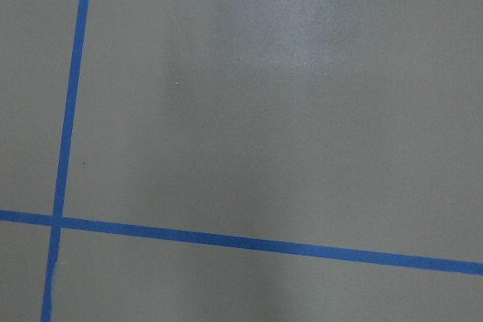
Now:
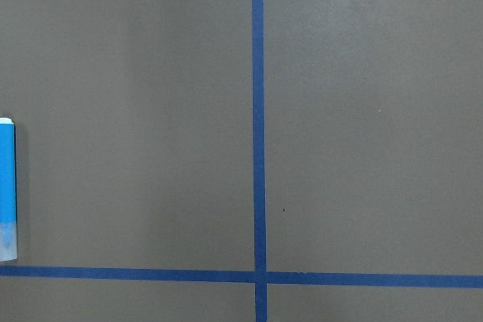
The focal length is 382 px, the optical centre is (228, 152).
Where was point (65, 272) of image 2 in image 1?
out of view
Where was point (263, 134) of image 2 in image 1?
[76, 94]
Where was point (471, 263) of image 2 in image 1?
[235, 226]
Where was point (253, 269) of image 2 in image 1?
[51, 213]
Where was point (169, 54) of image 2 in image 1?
[5, 12]
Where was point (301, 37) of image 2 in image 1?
[120, 10]
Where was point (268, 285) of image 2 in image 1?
[62, 229]
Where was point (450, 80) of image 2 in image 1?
[239, 64]
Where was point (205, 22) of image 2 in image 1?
out of view
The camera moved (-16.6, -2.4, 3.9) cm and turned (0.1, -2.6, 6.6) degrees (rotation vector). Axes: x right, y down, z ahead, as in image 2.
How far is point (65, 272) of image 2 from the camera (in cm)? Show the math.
Same point in image 1: out of view, so can't triangulate
Depth by eye ≈ 35.7 cm
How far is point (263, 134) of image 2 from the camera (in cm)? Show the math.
Same point in image 1: (76, 94)
Lens distortion: small
Corrected for the turn = (76, 94) rotated by (-0.1, 2.6, -6.6) degrees = (90, 112)
Parallax in x = 90 - 263 = -173 px
Pixels from centre = 90 - 228 = -138 px
Depth = (focal length × move right - pixels from centre × move ahead) / parallax = (382 × (-16.6) - (-138) × 3.9) / (-173) = (-6341.2 - (-538.2)) / (-173) = -5803 / (-173) = 33.5 cm
